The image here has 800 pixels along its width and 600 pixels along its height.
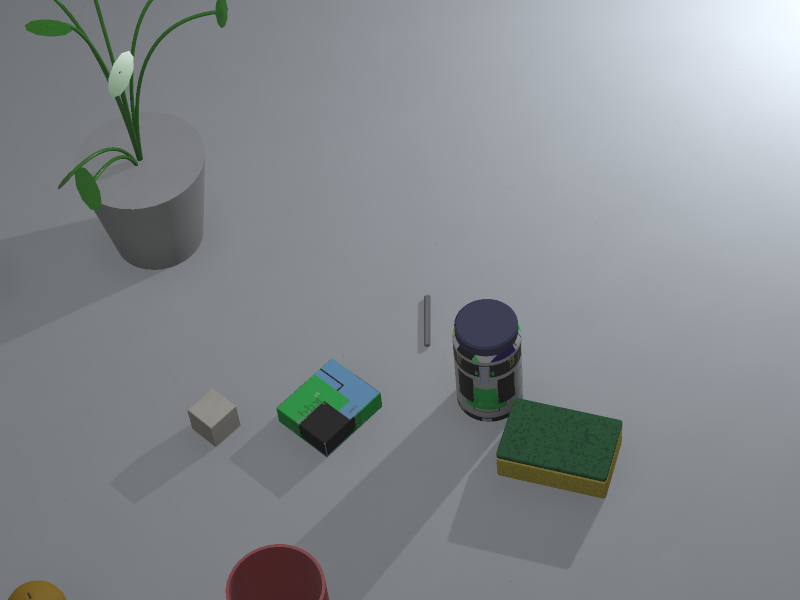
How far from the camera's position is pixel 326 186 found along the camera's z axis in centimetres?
215.5

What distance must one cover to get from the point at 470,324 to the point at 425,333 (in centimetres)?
15.7

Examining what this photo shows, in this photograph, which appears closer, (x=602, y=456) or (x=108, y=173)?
(x=602, y=456)

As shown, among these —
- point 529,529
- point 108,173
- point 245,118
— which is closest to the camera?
point 529,529

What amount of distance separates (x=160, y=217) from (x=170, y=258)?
0.086 metres

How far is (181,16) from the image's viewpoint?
2346mm

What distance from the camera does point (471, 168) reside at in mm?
2157

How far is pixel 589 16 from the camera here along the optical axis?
2.297 meters

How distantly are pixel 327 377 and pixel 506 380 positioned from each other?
0.642 feet

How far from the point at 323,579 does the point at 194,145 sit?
0.553 metres

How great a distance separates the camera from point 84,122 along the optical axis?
7.363ft

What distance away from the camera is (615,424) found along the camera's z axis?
6.175ft

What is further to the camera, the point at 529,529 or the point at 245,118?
the point at 245,118

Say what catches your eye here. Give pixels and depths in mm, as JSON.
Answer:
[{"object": "box", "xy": [329, 407], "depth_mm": 1933}]

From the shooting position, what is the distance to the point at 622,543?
1841 millimetres

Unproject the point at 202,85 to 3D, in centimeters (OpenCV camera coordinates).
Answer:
(-23.8, -25.8, 226.9)

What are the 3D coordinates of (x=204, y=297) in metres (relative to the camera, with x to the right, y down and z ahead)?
(-0.214, -0.003, 2.067)

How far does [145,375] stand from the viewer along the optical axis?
2007mm
